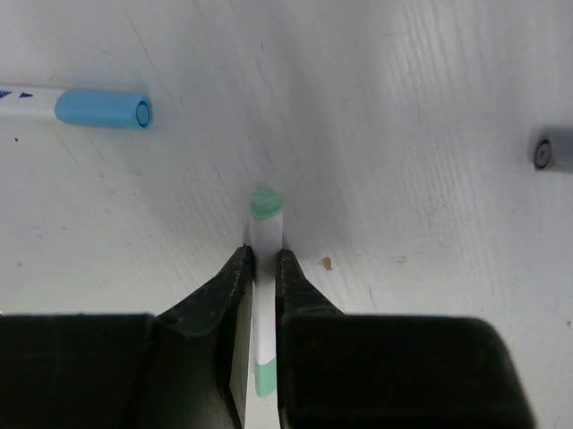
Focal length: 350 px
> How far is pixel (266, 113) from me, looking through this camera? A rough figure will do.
5 inches.
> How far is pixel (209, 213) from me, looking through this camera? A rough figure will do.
6 inches.
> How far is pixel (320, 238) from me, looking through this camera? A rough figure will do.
6 inches.
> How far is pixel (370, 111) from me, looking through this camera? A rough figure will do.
4 inches.
